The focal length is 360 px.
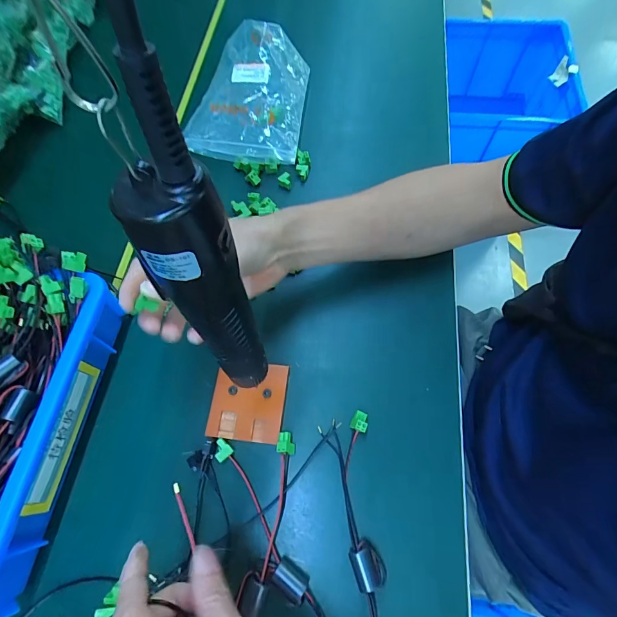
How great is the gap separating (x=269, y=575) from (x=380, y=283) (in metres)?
0.31

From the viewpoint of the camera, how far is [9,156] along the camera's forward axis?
0.55 meters

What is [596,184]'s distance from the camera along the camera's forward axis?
0.863 ft

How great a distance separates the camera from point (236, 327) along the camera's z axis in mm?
207

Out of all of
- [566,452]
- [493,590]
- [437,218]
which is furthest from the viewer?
[493,590]

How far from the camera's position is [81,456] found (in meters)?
0.36

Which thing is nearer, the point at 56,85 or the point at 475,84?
the point at 56,85

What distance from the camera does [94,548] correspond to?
0.33 metres

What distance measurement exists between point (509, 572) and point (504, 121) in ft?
2.98

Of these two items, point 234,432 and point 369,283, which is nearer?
point 234,432

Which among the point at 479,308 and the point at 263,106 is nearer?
the point at 263,106

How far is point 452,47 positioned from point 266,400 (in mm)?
1048

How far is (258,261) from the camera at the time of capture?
31.6 centimetres

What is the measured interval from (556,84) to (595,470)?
106.8 centimetres

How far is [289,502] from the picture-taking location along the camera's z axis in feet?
1.08

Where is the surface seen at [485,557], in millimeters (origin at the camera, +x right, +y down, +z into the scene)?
(199, 280, 407)

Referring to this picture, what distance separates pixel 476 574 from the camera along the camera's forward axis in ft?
1.36

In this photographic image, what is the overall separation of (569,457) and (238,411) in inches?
11.24

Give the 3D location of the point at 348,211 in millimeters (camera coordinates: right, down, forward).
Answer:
(38, -92, 344)

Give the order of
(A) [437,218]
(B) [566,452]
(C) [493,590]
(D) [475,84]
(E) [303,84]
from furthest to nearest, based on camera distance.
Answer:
(D) [475,84] > (E) [303,84] > (C) [493,590] > (A) [437,218] > (B) [566,452]

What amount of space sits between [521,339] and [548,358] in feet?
0.27

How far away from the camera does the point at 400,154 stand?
4.828 ft

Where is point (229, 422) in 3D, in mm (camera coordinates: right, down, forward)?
(-78, 113, 357)
